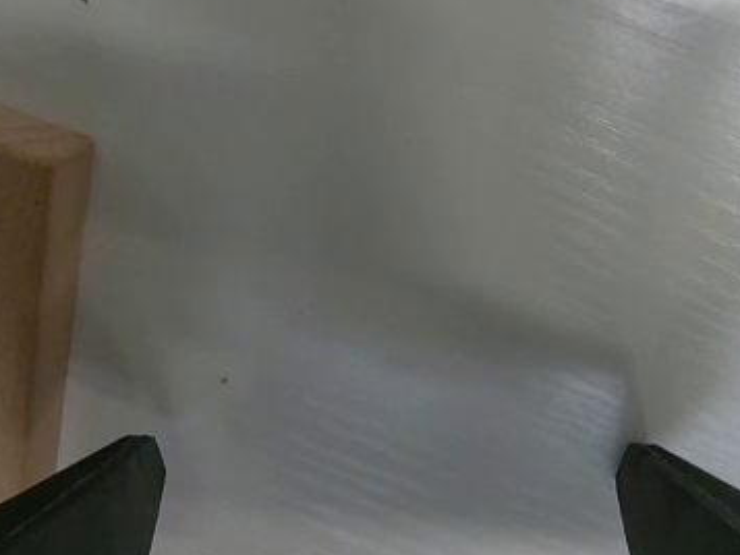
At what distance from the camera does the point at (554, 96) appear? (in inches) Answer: It's 4.7 inches away.
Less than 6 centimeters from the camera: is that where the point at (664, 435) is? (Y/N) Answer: N
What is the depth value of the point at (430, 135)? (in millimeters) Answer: 126 millimeters or so.
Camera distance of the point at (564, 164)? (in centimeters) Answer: Somewhere near 12.5 centimeters.
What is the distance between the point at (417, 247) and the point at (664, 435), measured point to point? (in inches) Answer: Estimated: 2.2 inches.
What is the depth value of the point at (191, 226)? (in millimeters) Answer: Roughly 139 millimeters.
